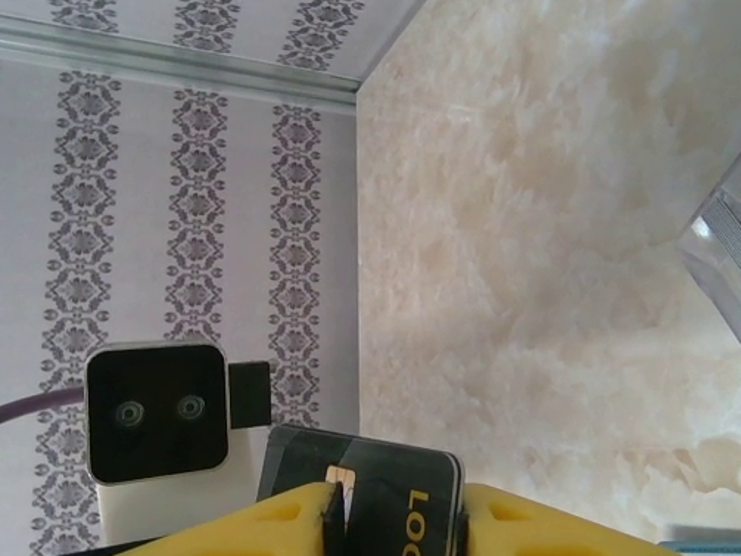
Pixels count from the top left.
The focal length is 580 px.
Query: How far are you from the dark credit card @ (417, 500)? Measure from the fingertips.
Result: I'd put it at 1.2 cm.
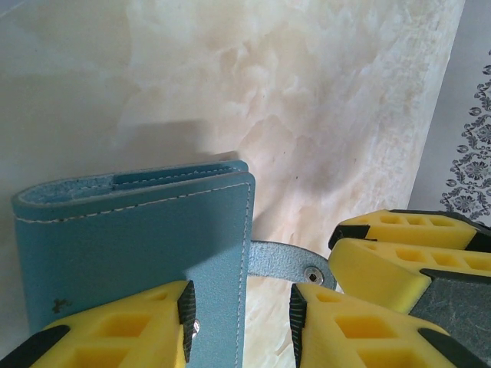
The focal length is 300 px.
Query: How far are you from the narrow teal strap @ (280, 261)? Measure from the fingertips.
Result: I'd put it at 5.4 cm.
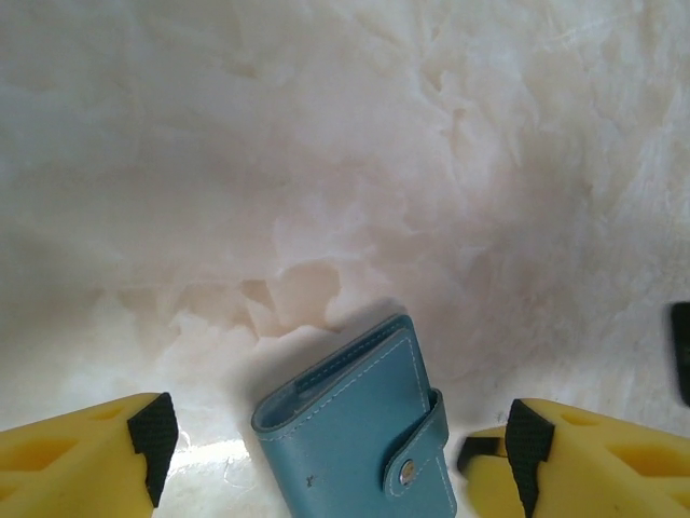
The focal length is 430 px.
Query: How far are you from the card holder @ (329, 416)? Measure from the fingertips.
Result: I'd put it at 5.1 cm.
